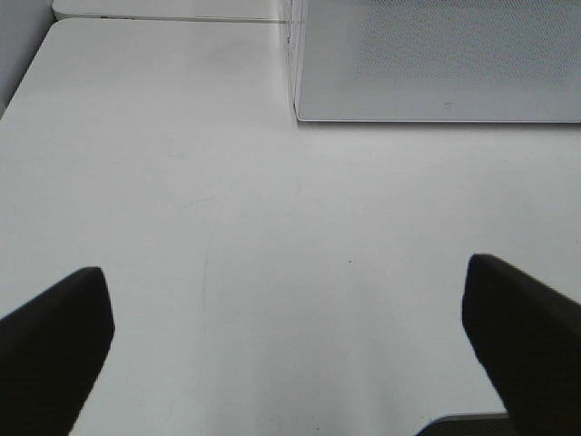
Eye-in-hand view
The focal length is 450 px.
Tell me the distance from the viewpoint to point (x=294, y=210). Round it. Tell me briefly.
Along the camera's viewing axis, point (x=294, y=210) is 47 centimetres out.
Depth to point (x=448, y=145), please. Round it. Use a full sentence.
The distance between the camera and point (x=448, y=145) comes out to 54 centimetres.
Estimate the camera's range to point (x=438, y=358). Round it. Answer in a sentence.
From where the picture was taken, point (x=438, y=358) is about 37 centimetres away.
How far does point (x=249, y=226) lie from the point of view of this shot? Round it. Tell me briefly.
Point (x=249, y=226) is at a depth of 45 centimetres.
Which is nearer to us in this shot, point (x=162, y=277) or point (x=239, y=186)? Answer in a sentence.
In this photo, of point (x=162, y=277) and point (x=239, y=186), the one closer to the camera is point (x=162, y=277).
